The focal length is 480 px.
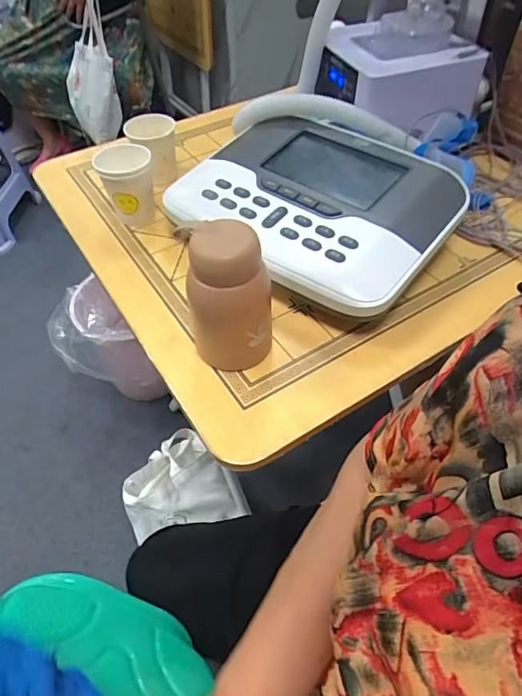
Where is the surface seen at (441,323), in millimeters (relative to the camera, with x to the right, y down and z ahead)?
(189, -26, 499)

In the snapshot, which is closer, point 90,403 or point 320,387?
point 320,387

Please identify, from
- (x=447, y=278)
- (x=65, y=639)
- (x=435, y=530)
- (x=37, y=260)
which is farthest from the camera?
(x=37, y=260)

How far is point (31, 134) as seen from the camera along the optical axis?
1806mm

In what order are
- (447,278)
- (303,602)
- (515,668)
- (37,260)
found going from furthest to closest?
(37,260) > (447,278) > (303,602) > (515,668)

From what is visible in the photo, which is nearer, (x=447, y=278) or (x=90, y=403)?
(x=447, y=278)

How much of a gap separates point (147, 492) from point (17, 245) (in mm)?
1240

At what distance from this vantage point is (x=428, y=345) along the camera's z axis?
18.84 inches

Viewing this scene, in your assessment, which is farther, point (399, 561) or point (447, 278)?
point (447, 278)

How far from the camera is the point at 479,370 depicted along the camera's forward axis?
24.9 centimetres

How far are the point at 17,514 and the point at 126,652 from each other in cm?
80.0

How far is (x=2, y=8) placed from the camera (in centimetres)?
165.5

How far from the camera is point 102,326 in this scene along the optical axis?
1.044 meters

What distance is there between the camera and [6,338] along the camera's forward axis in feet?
4.876

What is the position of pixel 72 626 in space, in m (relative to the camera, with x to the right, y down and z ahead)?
(-0.174, 0.258, 0.441)

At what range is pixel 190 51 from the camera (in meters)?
1.711

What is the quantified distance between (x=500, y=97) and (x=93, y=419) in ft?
3.607

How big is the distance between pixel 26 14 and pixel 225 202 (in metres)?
1.423

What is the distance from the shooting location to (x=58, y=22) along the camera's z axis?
4.482ft

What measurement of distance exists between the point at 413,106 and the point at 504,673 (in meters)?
0.581

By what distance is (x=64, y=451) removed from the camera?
120.4 centimetres

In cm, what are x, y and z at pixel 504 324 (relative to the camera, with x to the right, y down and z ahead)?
(12.7, -1.2, 24.9)

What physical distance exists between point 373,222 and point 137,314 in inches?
10.71
